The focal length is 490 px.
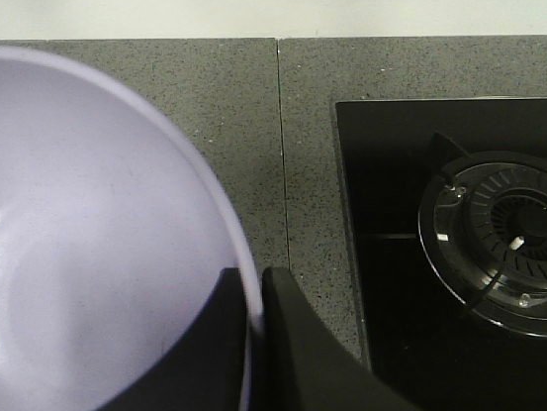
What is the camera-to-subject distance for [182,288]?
147 millimetres

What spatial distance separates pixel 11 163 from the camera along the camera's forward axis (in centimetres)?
14.9

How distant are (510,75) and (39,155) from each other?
0.551 m

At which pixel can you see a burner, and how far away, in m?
(509, 238), 0.427 m

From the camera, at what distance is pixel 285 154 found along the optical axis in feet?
1.637

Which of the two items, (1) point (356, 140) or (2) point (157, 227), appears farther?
(1) point (356, 140)

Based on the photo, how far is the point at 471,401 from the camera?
383 millimetres

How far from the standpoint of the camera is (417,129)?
51.5cm

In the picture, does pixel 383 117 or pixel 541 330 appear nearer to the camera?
pixel 541 330

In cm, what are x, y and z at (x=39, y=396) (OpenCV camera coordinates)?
(-7.2, 5.9, 15.3)

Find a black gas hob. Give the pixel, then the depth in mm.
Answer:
(455,257), 430 mm

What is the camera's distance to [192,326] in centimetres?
8.9

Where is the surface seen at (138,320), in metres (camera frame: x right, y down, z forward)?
(-0.042, 0.036, 0.153)

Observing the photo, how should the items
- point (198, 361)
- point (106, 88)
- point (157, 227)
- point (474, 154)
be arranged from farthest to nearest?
point (474, 154) → point (157, 227) → point (106, 88) → point (198, 361)

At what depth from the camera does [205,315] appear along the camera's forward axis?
0.303ft

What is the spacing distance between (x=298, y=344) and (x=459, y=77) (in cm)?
54.3

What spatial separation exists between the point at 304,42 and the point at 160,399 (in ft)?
1.860

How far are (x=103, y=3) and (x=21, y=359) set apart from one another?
488 mm

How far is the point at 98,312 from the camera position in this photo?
15.7 cm

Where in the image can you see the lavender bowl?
(70,247)
